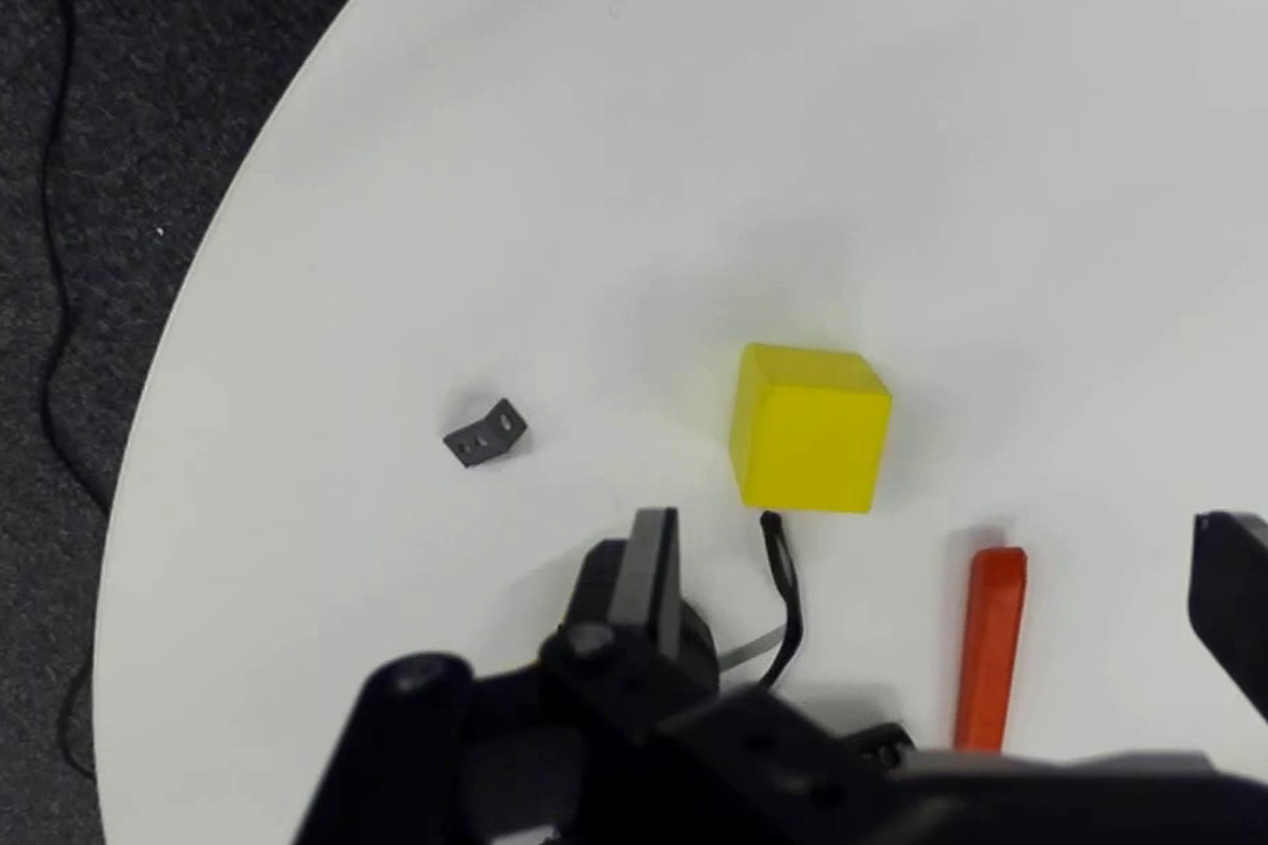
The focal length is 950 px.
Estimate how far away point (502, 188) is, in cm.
34.6
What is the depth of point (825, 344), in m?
0.383
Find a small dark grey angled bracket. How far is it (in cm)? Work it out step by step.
Position in the image: (486, 436)
Edge pixels: (457, 456), (519, 415)
Size in the image = √((519 - 457)² + (456 - 415)²) = 74 px
True size ≈ 3.0 cm
Distance = focal length × true size / size in the image = 950 × 3.0 / 74 = 38.5 cm
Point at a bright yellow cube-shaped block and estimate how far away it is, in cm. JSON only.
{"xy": [811, 395], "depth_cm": 33.6}
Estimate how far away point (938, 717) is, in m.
0.457
